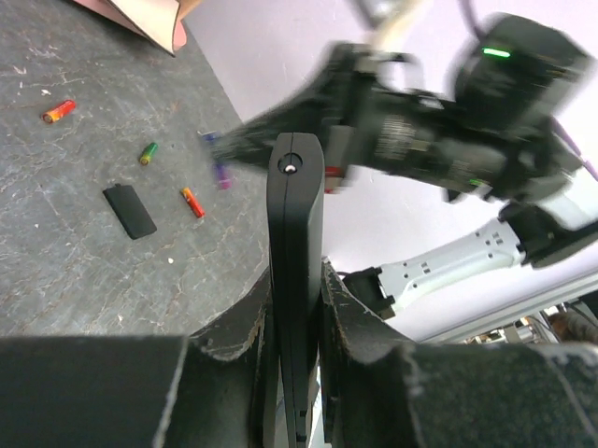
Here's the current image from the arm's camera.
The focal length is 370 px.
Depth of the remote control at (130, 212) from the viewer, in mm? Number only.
369
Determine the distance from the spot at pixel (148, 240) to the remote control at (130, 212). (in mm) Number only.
33
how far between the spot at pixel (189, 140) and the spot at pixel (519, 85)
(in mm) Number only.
467
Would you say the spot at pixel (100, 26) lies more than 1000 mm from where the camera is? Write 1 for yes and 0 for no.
0
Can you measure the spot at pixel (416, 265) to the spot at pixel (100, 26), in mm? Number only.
546
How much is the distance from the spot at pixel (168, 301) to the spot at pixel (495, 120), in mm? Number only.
322
